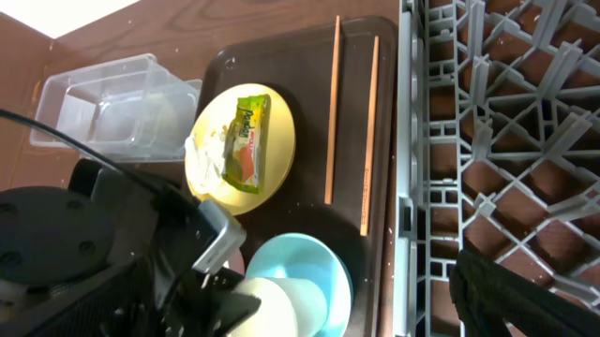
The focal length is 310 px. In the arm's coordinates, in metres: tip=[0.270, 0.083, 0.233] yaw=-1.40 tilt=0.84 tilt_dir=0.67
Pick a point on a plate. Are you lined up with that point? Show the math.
Plate: pixel (240, 201)
Going straight down, the gripper lands at: (392, 265)
Error right in the image ≈ -0.204 m
Error up in the image ≈ 0.074 m
Image right, in the arm's axes = (cos(yaw), sin(yaw)) = (cos(-1.40), sin(-1.40)) = (0.170, -0.985)
Image up, in the arm's axes = (-sin(yaw), cos(yaw)) = (0.985, 0.170)
Move = error right × image right + error up × image up = -0.204 × (0.170, -0.985) + 0.074 × (0.985, 0.170) = (0.038, 0.214) m
Target = tip + move = (0.270, 0.083) + (0.038, 0.214) = (0.308, 0.297) m
Length of the move = √(0.038² + 0.214²) = 0.217 m
Lined up (within 0.02 m)? 0.217 ≥ 0.02, so no
